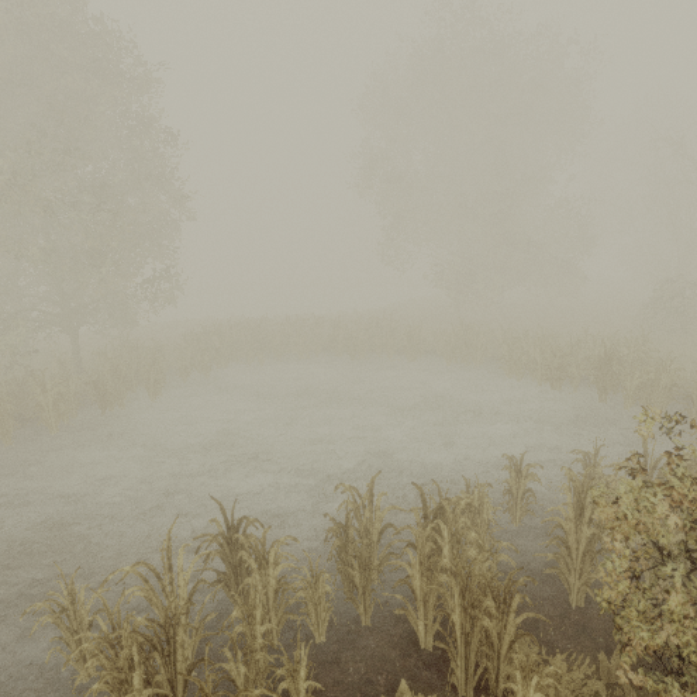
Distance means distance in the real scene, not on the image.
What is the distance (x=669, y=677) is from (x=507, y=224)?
86.1ft

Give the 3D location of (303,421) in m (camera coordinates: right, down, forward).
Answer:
(-1.40, 2.40, 14.44)

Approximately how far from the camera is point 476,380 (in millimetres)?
17595

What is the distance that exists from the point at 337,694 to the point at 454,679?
1463mm

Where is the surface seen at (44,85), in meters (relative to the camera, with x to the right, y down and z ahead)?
(-10.88, -9.40, 18.03)

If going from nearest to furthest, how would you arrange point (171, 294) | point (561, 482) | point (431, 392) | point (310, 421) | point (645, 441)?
point (645, 441)
point (561, 482)
point (310, 421)
point (431, 392)
point (171, 294)

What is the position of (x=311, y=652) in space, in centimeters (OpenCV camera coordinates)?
(-48, 404, 572)

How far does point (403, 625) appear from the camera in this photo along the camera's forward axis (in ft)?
19.7

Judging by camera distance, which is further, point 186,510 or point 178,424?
point 178,424

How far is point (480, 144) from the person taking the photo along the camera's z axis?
28793mm

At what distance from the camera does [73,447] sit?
13.5 m

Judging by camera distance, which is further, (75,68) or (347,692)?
(75,68)

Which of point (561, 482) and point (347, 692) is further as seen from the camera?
point (561, 482)

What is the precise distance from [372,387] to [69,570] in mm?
11504

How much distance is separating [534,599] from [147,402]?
600 inches

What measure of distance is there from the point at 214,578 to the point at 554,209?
3368cm

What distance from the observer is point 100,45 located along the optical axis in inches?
734

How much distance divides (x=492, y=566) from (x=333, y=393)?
1170cm

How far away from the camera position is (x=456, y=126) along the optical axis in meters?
27.8

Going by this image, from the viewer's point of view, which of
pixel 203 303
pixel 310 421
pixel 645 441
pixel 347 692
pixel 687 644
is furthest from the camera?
pixel 203 303

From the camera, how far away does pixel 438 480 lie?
394 inches

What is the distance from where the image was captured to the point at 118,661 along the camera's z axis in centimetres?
447
